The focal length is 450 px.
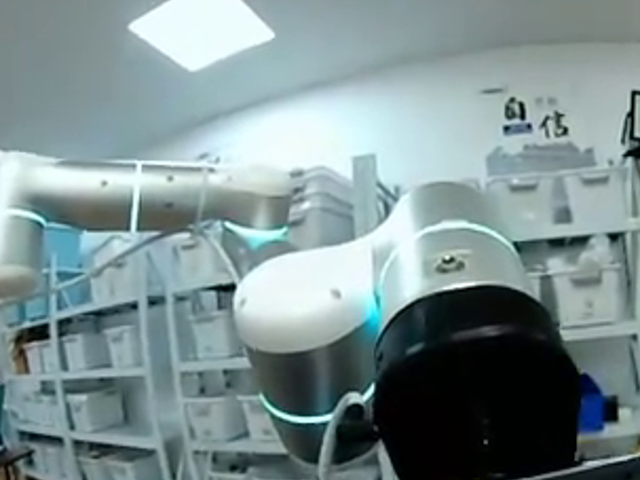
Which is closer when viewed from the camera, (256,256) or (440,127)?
(256,256)

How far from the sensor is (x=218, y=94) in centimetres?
291.6

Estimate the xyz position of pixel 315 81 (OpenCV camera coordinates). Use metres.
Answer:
(-0.085, -1.041, 2.843)

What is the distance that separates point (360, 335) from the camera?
11.46 inches

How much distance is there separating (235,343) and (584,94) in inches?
91.96

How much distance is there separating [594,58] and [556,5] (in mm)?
465

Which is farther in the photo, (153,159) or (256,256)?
(153,159)

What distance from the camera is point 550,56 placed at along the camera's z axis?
225.6cm

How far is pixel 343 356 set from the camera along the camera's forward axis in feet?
0.945

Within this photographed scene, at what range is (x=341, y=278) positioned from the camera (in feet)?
0.981

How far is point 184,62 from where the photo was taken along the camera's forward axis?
2433 millimetres

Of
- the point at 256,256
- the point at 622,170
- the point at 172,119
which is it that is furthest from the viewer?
the point at 172,119

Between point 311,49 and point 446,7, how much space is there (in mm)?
808

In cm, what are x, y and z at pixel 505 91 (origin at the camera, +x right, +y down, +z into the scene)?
(99.3, -89.1, 232.3)

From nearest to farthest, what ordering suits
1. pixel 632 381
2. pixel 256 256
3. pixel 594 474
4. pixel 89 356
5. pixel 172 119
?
1. pixel 594 474
2. pixel 256 256
3. pixel 632 381
4. pixel 89 356
5. pixel 172 119

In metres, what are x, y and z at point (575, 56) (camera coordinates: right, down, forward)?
(1.387, -1.178, 2.193)

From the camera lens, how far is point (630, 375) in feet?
5.758

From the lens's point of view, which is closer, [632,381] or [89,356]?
[632,381]

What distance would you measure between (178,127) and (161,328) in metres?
1.488

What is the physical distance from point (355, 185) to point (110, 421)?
2405 millimetres

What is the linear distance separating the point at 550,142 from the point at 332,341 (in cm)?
231.9

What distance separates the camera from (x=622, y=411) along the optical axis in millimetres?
1422

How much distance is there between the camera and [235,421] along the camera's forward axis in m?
2.188
